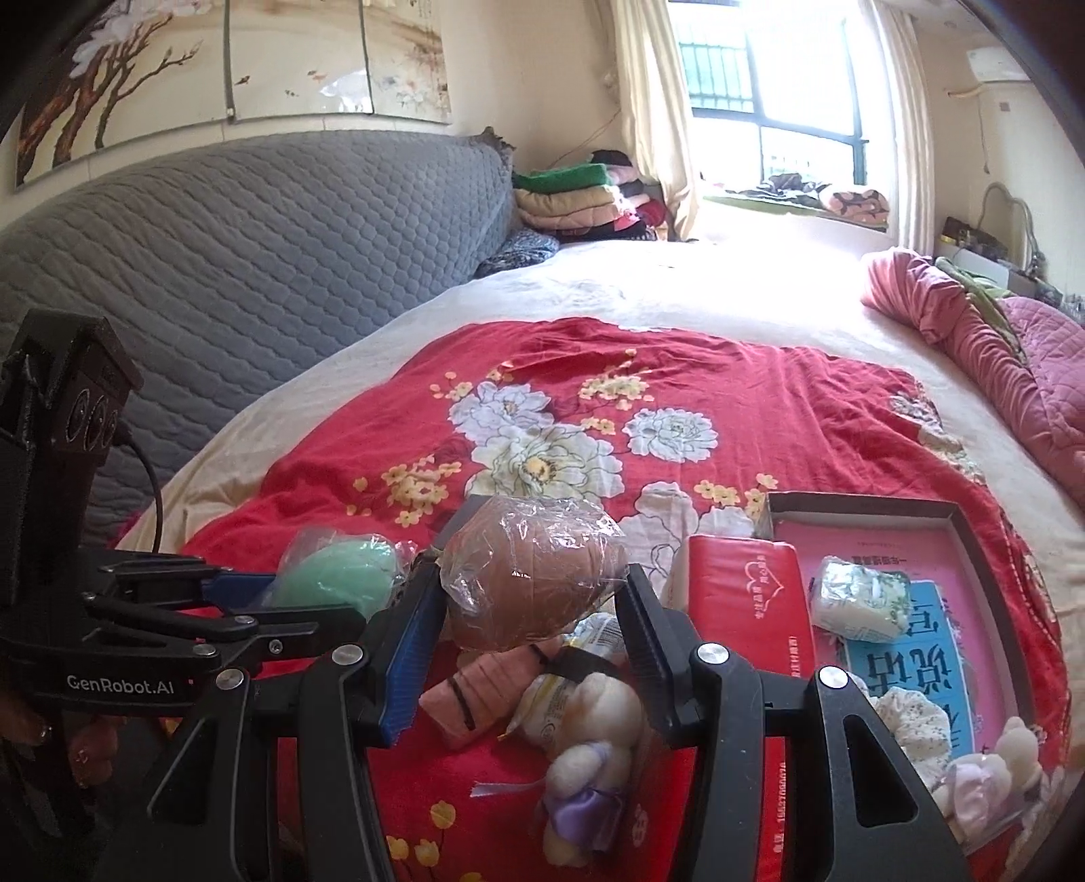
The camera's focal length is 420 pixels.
Which way should the wrist camera pan, left or right, to push the red tissue pack out of the image soonest?
Answer: Left.
Before grasping, the arm should get the red tissue pack into the image centre. Should the camera yaw left or right?
Answer: Right.
If you crop this photo from the top edge downward, is the brown bagged sponge the last of the two to be cut away, compared with the plush bear?
Answer: No.
